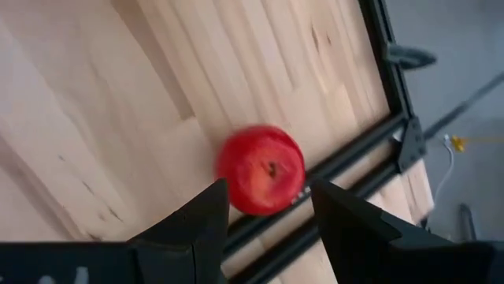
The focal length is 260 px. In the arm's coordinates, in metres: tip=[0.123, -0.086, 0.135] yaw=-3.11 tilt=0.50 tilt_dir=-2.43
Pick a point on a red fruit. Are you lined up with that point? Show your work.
Red fruit: at (260, 165)
Where the gripper would land: (199, 154)
Offset right in the image ≈ 0.035 m
Offset up in the image ≈ -0.004 m
Image right, in the arm's axes = (cos(yaw), sin(yaw)) = (cos(-3.11), sin(-3.11)) = (-1.000, -0.032)
Image up, in the arm's axes = (-sin(yaw), cos(yaw)) = (0.032, -1.000)
Move = offset right × image right + offset up × image up = 0.035 × (-1.000, -0.032) + (-0.004) × (0.032, -1.000) = (-0.035, 0.003) m
Target = tip + move = (0.123, -0.086) + (-0.035, 0.003) = (0.088, -0.083) m
Distance to move = √((-0.035)² + 0.003²) = 0.035 m
Lined up (within 0.02 m)? 0.035 ≥ 0.02, so no
